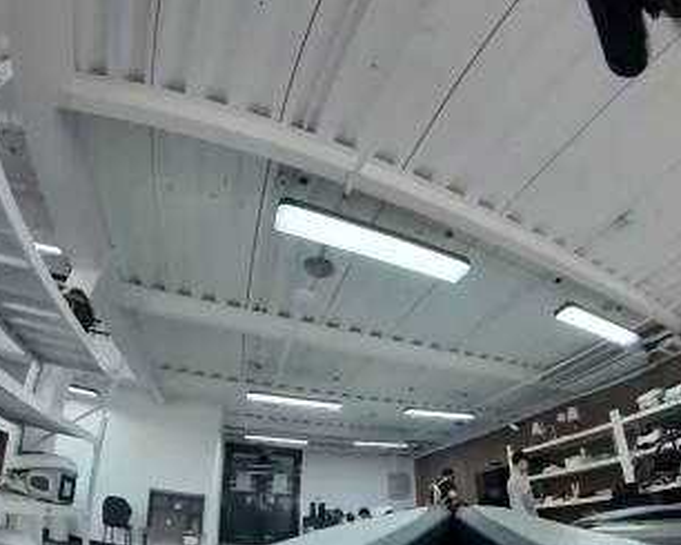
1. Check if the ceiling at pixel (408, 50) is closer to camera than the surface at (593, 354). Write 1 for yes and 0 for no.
1
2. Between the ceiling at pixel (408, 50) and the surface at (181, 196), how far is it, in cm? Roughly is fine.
170 cm
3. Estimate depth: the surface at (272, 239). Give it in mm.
2628 mm
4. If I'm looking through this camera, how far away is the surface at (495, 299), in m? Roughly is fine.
2.86 m
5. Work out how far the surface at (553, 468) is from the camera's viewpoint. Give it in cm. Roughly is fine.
347 cm
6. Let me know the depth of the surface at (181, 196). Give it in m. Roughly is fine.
2.40 m
